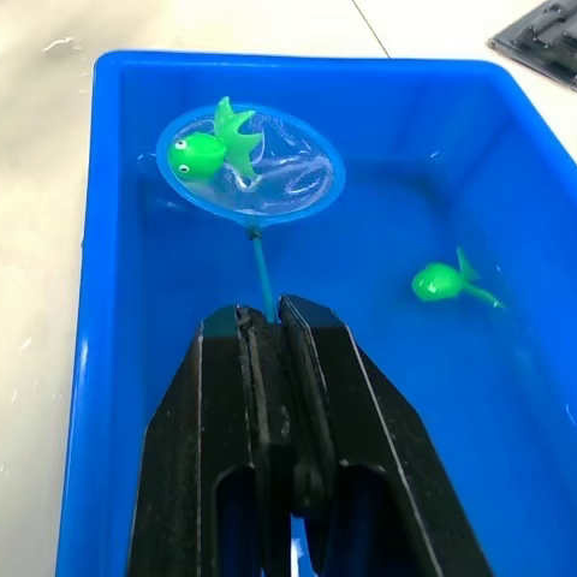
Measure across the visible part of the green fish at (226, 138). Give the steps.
Actual span ≈ 3.3 cm
Endpoints: (179, 138), (261, 138)
Span in the image = 261 - 179 = 82 px
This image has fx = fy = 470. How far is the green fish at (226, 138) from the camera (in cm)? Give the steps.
Depth = focal length * actual span / span in the image = 470 * 3.3 / 82 = 18.9 cm
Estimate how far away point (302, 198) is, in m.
0.181
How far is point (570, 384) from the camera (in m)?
0.193
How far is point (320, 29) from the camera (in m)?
0.382
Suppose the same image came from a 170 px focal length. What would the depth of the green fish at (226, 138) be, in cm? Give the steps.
Depth = focal length * actual span / span in the image = 170 * 3.3 / 82 = 6.8 cm
